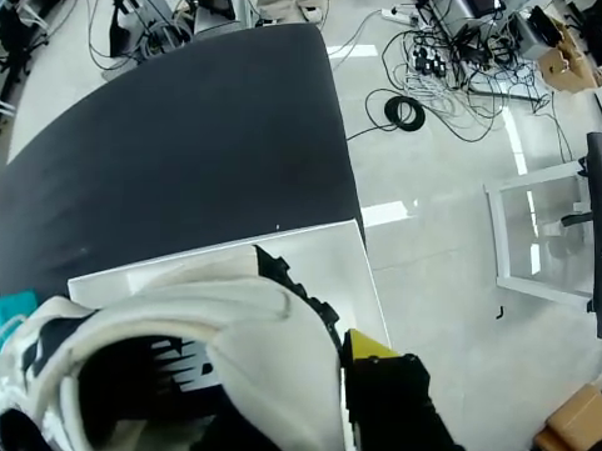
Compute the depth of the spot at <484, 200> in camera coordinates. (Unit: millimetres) Approx. 1123 millimetres.
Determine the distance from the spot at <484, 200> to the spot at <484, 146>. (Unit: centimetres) Approx. 30.4 centimetres.
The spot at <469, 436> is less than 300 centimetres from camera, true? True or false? True.
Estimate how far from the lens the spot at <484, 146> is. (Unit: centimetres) Approx. 112.7 centimetres.
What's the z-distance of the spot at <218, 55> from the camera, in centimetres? Approx. 39.0 centimetres.
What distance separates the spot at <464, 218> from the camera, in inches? Approx. 44.3 inches.
